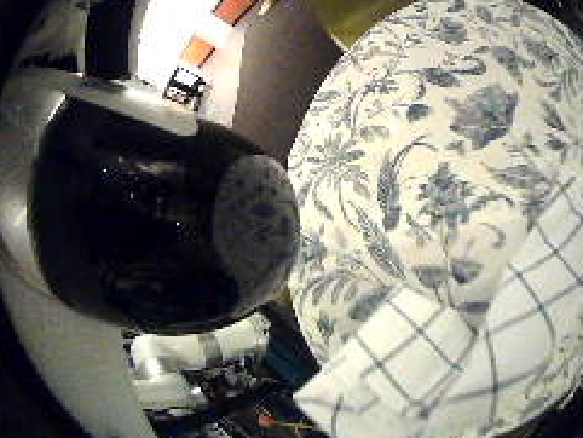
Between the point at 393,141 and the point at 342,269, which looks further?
the point at 342,269

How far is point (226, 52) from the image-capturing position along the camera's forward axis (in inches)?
105.04

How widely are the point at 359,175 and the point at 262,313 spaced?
426 millimetres

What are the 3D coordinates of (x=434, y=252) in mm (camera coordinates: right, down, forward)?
(170, 47, 180)

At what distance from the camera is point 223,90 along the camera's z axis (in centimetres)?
230.0

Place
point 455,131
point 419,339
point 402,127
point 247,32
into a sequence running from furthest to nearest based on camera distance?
point 247,32, point 402,127, point 455,131, point 419,339

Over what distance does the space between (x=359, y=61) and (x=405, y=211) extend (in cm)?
28.4

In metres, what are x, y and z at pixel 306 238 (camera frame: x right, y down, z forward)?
(0.024, 0.033, 0.307)

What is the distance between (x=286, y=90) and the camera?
1360mm

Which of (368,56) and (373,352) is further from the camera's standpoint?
(368,56)

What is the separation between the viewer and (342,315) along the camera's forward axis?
0.256 metres

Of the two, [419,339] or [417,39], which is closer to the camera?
[419,339]

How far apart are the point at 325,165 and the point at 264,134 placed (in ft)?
4.766

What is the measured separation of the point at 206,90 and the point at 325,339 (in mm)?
4094

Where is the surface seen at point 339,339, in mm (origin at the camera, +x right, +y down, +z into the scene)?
(69, 192, 254)

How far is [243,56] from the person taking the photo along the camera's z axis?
6.730 feet

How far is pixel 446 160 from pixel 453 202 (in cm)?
5.4

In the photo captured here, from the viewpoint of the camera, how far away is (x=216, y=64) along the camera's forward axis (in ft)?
9.572

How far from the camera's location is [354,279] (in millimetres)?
248

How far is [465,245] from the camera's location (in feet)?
0.507

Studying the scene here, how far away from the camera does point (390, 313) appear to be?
177 mm

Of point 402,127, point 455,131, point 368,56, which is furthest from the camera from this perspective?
point 368,56

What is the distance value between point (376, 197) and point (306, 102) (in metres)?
1.297
